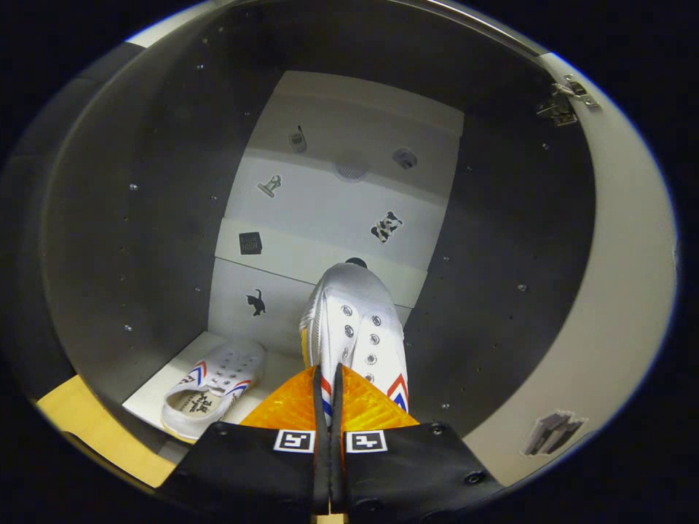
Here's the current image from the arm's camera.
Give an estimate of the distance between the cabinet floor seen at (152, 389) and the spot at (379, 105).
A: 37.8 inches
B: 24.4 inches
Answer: B
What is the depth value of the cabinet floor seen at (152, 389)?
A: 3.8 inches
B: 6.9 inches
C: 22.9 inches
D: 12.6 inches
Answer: B
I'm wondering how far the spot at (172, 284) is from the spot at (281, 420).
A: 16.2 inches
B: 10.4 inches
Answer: B
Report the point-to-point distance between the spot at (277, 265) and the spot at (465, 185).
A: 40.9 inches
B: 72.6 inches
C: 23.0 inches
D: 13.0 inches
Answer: D
